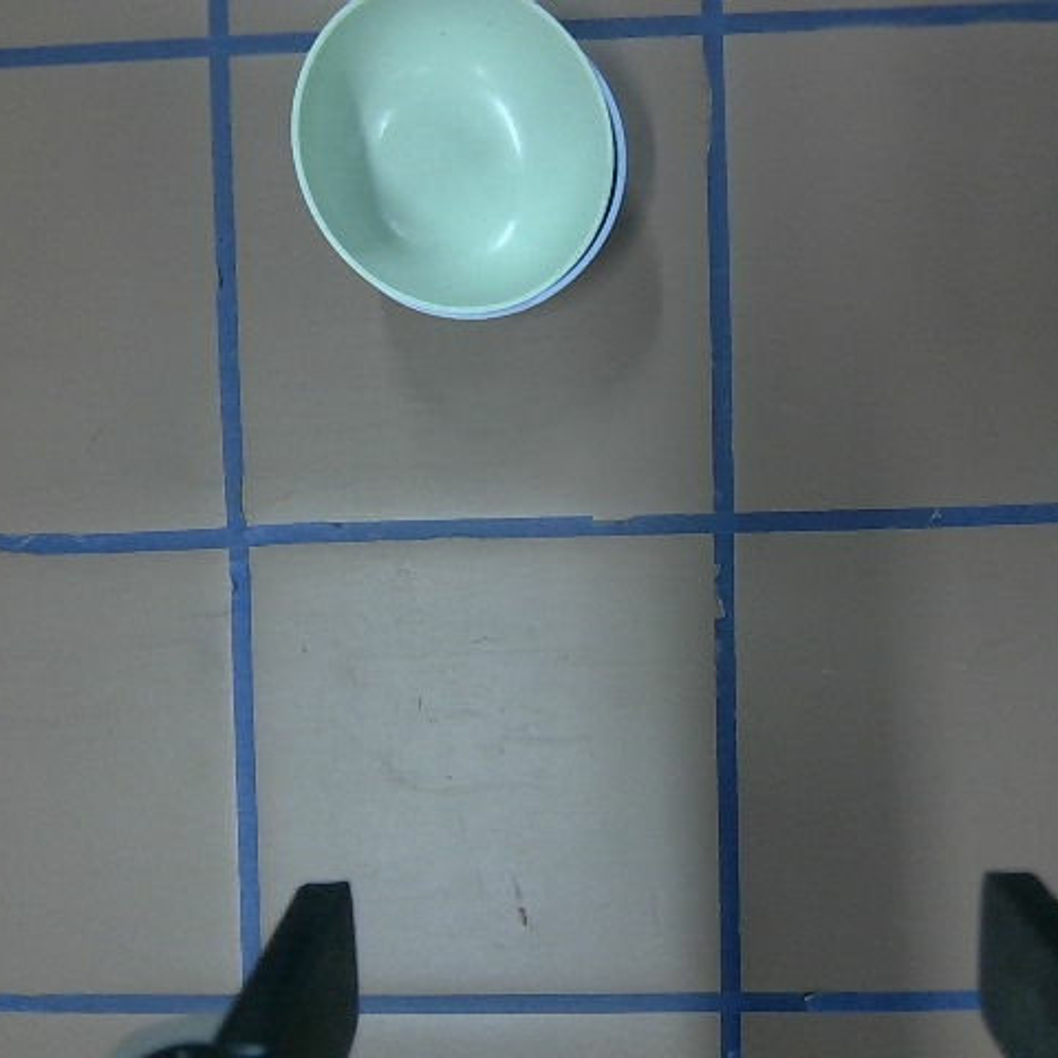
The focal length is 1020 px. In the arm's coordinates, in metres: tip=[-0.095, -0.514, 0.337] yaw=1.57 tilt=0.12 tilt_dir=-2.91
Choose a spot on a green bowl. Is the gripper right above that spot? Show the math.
Green bowl: at (450, 120)
Going straight down, the gripper lands at: (633, 651)
Gap right in the image ≈ -0.080 m
Gap up in the image ≈ 0.257 m
Image right, in the arm's axes = (cos(yaw), sin(yaw)) = (cos(1.57), sin(1.57)) = (0.001, 1.000)
Image up, in the arm's axes = (-sin(yaw), cos(yaw)) = (-1.000, 0.001)
Move = gap right · image right + gap up · image up = -0.080 · (0.001, 1.000) + 0.257 · (-1.000, 0.001) = (-0.257, -0.080) m
Goal = tip + move = (-0.095, -0.514) + (-0.257, -0.080) = (-0.352, -0.594) m
Distance to move = √((-0.257)² + (-0.080)²) = 0.269 m
Lined up (within 0.02 m)? 0.269 ≥ 0.02, so no
